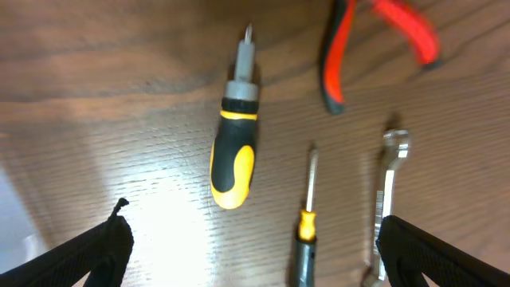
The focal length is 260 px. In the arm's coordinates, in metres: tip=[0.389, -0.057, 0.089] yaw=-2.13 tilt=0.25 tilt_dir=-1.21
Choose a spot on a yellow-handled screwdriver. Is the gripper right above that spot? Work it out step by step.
Yellow-handled screwdriver: pixel (233, 154)
Where the gripper would land: (235, 170)
Gap right in the image ~ -0.001 m
Gap up in the image ~ 0.011 m
Image right, in the arm's axes = (cos(yaw), sin(yaw)) = (cos(-2.13), sin(-2.13)) = (-0.531, -0.848)
Image up, in the arm's axes = (-sin(yaw), cos(yaw)) = (0.848, -0.531)
Move = gap right * image right + gap up * image up = -0.001 * (-0.531, -0.848) + 0.011 * (0.848, -0.531) = (0.010, -0.005) m
New position = tip + move = (0.389, -0.057) + (0.010, -0.005) = (0.399, -0.062) m
Length of the move = sqrt(0.010**2 + (-0.005)**2) = 0.011 m
Lined up (within 0.02 m)? 0.011 < 0.02, so yes
